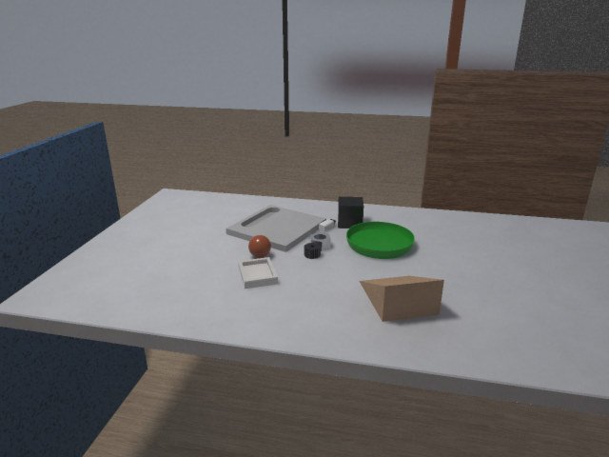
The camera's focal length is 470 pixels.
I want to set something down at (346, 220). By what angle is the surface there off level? ~90°.
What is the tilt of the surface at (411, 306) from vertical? ~0°.
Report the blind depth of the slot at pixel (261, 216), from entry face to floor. ~0.5 inches.
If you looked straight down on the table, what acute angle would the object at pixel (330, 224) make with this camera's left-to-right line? ~50°.
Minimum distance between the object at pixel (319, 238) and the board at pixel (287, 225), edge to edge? ~0.8 inches.
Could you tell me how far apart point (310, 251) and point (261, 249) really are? ~3.6 inches.
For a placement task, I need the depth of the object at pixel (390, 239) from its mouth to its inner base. ~0.6 inches.
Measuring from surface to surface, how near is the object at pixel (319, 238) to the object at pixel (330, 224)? ~1.8 inches.
